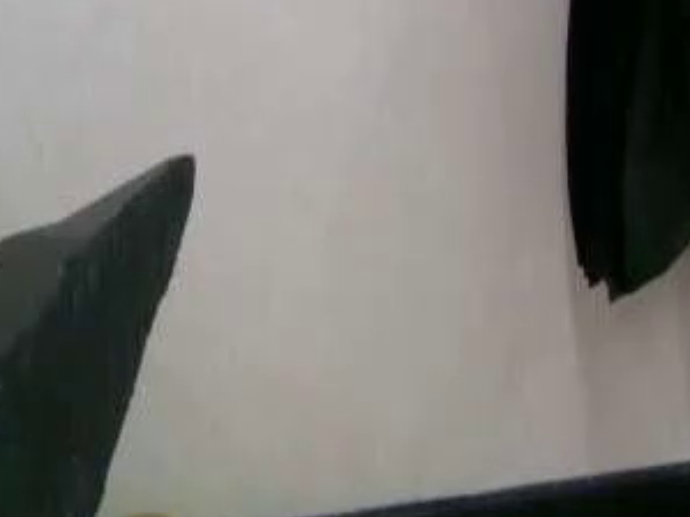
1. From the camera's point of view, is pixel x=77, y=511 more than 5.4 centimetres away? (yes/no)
Yes
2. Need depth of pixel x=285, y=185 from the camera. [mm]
Roughly 514 millimetres
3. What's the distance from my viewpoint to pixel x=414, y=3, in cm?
Roughly 46.5 centimetres
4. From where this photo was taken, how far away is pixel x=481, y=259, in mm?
Roughly 526 millimetres
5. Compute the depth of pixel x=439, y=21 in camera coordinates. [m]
Roughly 0.468 metres
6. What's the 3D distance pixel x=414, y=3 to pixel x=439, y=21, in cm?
Roughly 1.9 centimetres
